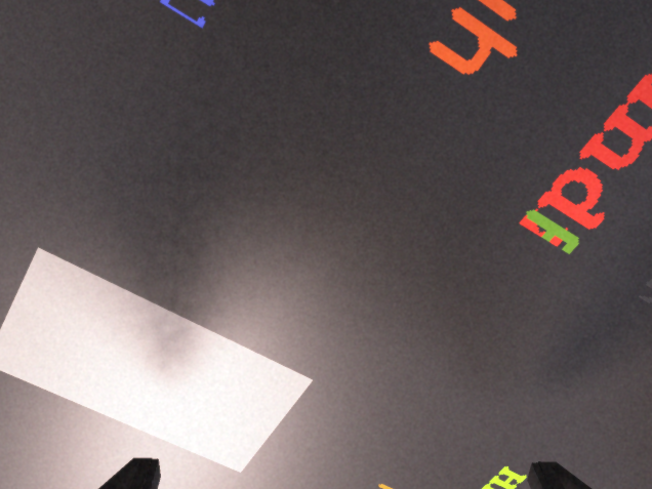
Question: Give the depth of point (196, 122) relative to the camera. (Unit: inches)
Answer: 4

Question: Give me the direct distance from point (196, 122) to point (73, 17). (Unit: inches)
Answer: 1

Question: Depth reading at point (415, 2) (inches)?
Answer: 3

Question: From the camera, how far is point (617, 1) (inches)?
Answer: 4

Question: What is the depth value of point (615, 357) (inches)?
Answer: 5

